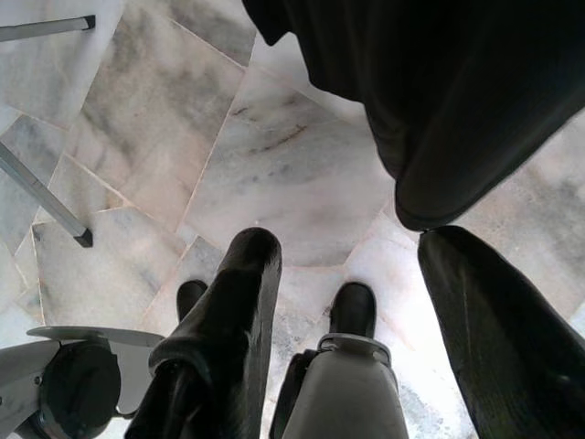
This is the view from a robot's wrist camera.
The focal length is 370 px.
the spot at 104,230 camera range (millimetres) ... 730
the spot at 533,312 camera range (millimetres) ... 65
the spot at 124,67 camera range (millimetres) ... 744
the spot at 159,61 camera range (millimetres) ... 728
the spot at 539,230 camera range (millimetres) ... 579
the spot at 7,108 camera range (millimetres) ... 801
